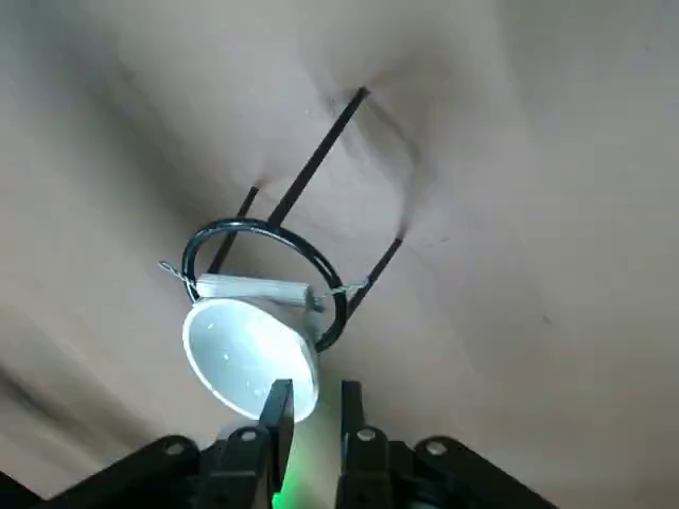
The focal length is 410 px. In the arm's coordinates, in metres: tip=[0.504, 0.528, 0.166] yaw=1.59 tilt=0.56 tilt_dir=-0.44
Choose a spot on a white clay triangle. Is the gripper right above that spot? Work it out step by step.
White clay triangle: pixel (256, 287)
Where the gripper would land: (345, 327)
Offset right in the image ≈ -0.036 m
Offset up in the image ≈ 0.024 m
Image right, in the arm's axes = (cos(yaw), sin(yaw)) = (cos(1.59), sin(1.59)) = (-0.019, 1.000)
Image up, in the arm's axes = (-sin(yaw), cos(yaw)) = (-1.000, -0.019)
Move = offset right × image right + offset up × image up = -0.036 × (-0.019, 1.000) + 0.024 × (-1.000, -0.019) = (-0.023, -0.036) m
Target = tip + move = (0.504, 0.528) + (-0.023, -0.036) = (0.481, 0.492) m
Distance to move = √((-0.023)² + (-0.036)²) = 0.043 m
Lined up (within 0.02 m)? 0.043 ≥ 0.02, so no
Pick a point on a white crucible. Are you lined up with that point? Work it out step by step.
White crucible: pixel (248, 364)
Where the gripper would land: (345, 327)
Offset right in the image ≈ -0.039 m
Offset up in the image ≈ -0.012 m
Image right, in the arm's axes = (cos(yaw), sin(yaw)) = (cos(1.59), sin(1.59)) = (-0.019, 1.000)
Image up, in the arm's axes = (-sin(yaw), cos(yaw)) = (-1.000, -0.019)
Move = offset right × image right + offset up × image up = -0.039 × (-0.019, 1.000) + (-0.012) × (-1.000, -0.019) = (0.013, -0.039) m
Target = tip + move = (0.504, 0.528) + (0.013, -0.039) = (0.517, 0.489) m
Distance to move = √(0.013² + (-0.039)²) = 0.041 m
Lined up (within 0.02 m)? 0.041 ≥ 0.02, so no
